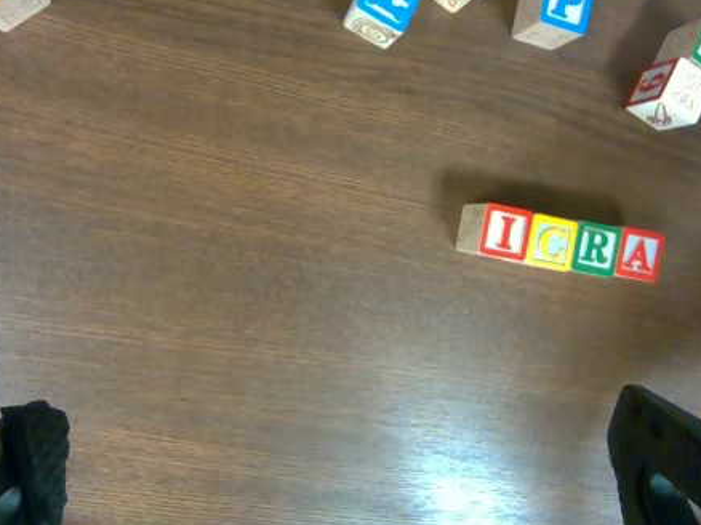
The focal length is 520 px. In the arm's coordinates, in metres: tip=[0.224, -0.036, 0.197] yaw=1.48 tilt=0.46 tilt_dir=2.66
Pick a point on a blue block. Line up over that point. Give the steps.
Blue block: pixel (568, 2)
Going straight down, the gripper lands at: (252, 290)
Gap right in the picture ≈ 0.178 m
Gap up in the picture ≈ 0.168 m
Picture right, in the arm's axes = (cos(yaw), sin(yaw)) = (cos(1.48), sin(1.48)) = (0.091, 0.996)
Picture up, in the arm's axes = (-sin(yaw), cos(yaw)) = (-0.996, 0.091)
Move = gap right * picture right + gap up * picture up = 0.178 * (0.091, 0.996) + 0.168 * (-0.996, 0.091) = (-0.151, 0.193) m
Target = tip + move = (0.224, -0.036) + (-0.151, 0.193) = (0.073, 0.157) m
Distance to move = sqrt((-0.151)^2 + 0.193^2) = 0.245 m
Already lined up (within 0.02 m)? 0.245 >= 0.02, so no
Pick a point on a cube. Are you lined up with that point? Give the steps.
Cube: pixel (676, 85)
Going straight down, the gripper lands at: (252, 290)
Gap right in the picture ≈ 0.253 m
Gap up in the picture ≈ 0.125 m
Picture right, in the arm's axes = (cos(yaw), sin(yaw)) = (cos(1.48), sin(1.48)) = (0.091, 0.996)
Picture up, in the arm's axes = (-sin(yaw), cos(yaw)) = (-0.996, 0.091)
Move = gap right * picture right + gap up * picture up = 0.253 * (0.091, 0.996) + 0.125 * (-0.996, 0.091) = (-0.101, 0.263) m
Target = tip + move = (0.224, -0.036) + (-0.101, 0.263) = (0.123, 0.227) m
Distance to move = sqrt((-0.101)^2 + 0.263^2) = 0.282 m
Lined up (within 0.02 m)? 0.282 >= 0.02, so no
